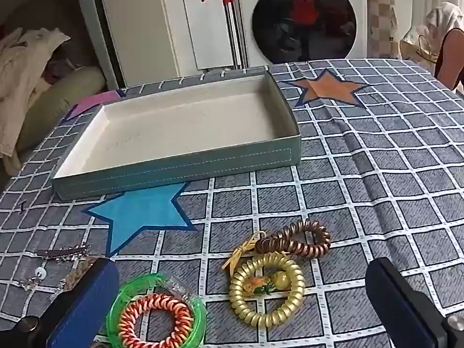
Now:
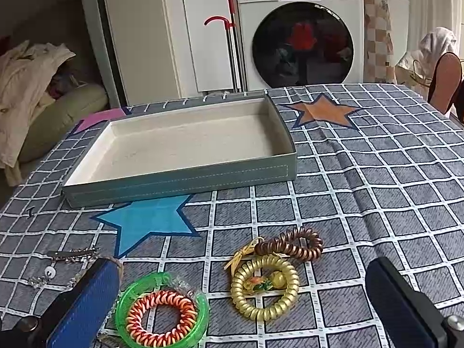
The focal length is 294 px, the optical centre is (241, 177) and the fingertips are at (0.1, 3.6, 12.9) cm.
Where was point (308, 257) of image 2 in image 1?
[315, 254]
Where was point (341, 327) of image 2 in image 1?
[350, 334]
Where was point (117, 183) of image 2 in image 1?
[110, 172]
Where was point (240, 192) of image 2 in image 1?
[240, 179]
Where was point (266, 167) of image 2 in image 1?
[267, 151]
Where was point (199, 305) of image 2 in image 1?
[195, 310]
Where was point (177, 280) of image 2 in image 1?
[171, 281]
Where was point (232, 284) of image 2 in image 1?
[230, 286]
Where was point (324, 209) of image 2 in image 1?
[332, 198]
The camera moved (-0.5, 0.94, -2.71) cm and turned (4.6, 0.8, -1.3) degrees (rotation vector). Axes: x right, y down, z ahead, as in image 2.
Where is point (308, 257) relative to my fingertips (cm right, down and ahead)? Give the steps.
Same point in image 1: (315, 254)
Lens distortion: small
Without the rotation = (315, 254) rotated by (-4.6, -0.8, 1.3) degrees = (310, 281)
Parallax in y = 281 - 257 = 24 px
Pixels from centre = 281 - 177 = 104 px
Depth = (focal length * move down - pixels from centre * move ahead) / parallax = (294 * 0.94 - 104 * (-2.71)) / 24 = (276.36 - (-281.84)) / 24 = 558.2 / 24 = 23.3 cm
Right of the camera: about 5.6 cm
Down from the camera: about 6.6 cm
Offset = (right, down, depth) - fingertips = (5.6, 6.6, 23.3) - (0.1, 3.6, 12.9) = (5.5, 3.0, 10.4) cm
Is that point where the fingertips would close? no
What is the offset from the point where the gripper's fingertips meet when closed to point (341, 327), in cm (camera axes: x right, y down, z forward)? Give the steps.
Same point in image 1: (350, 334)
Lens distortion: too large to triangulate
Estimated depth: about 18.3 cm
Right of the camera: about 7.3 cm
Down from the camera: about 10.8 cm
Offset = (right, down, depth) - fingertips = (7.3, 10.8, 18.3) - (0.1, 3.6, 12.9) = (7.2, 7.2, 5.4) cm
Is that point where the fingertips would close? no
